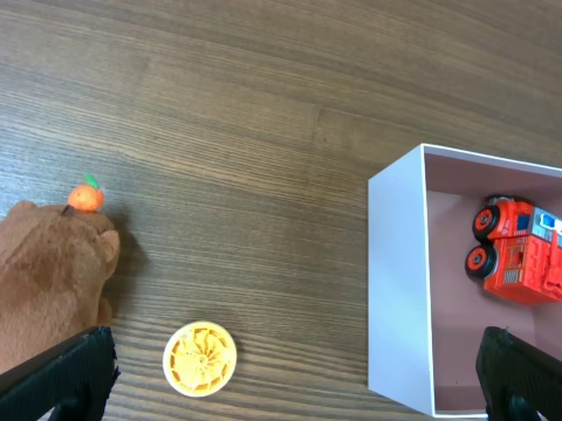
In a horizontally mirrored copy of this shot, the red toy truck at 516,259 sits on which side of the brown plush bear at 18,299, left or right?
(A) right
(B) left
(B) left
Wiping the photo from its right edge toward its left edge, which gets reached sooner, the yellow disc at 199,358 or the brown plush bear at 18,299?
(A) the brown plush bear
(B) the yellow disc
(B) the yellow disc
